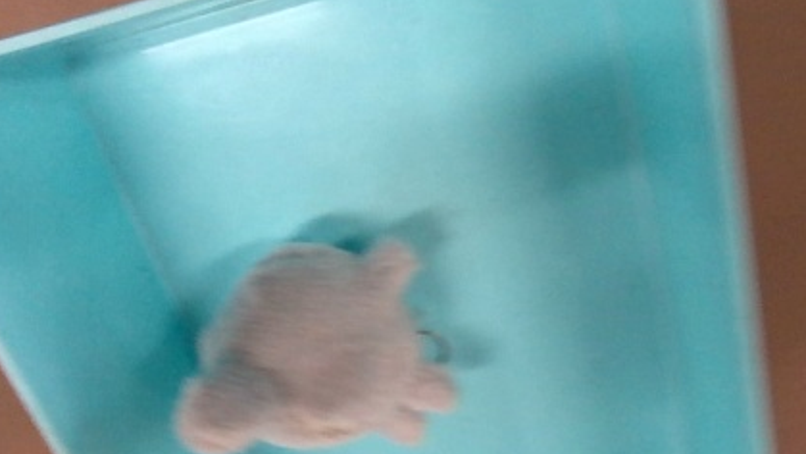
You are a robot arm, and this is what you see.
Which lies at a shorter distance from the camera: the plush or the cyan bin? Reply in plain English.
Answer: Of the two, the plush and the cyan bin, the one nearest the camera is the cyan bin.
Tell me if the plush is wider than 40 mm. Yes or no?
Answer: yes
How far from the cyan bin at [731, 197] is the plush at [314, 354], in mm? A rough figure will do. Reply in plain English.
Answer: The straight-line distance between the plush and the cyan bin is 158 mm.
